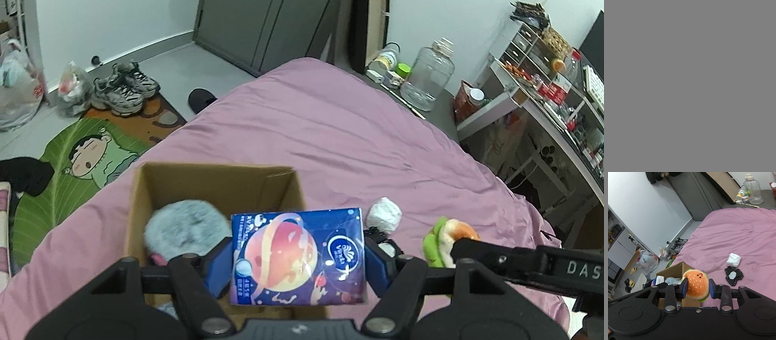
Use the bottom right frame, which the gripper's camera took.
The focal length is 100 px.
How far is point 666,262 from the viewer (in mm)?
1358

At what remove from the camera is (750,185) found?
1.362 ft

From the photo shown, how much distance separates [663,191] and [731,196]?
1.07 metres

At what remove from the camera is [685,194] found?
4.208 feet

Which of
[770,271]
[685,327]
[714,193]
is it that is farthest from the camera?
[714,193]

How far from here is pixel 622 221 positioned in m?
0.95

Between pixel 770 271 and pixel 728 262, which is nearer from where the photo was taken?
pixel 770 271

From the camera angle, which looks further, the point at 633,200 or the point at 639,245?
the point at 639,245

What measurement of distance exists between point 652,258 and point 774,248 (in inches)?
54.69

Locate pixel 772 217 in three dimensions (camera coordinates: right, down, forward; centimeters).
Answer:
(38.5, -18.9, 31.7)

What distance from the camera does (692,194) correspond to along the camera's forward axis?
1.19 meters

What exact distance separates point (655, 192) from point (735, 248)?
1.37m

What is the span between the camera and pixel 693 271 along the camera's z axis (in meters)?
0.14

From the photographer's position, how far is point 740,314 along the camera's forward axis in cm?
4.6

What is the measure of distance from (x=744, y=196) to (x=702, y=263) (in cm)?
67.8

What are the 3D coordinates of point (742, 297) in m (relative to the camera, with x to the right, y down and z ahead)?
(0.042, 0.035, 0.067)

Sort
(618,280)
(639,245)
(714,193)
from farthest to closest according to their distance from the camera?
1. (618,280)
2. (639,245)
3. (714,193)

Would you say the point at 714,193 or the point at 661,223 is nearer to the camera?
the point at 714,193

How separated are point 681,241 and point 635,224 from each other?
0.69 metres

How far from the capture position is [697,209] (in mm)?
1429

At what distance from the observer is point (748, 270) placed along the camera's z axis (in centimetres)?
27.4

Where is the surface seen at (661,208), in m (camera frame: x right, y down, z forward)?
(-0.465, -0.703, 1.256)

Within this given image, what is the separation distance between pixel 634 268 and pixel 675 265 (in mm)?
1868
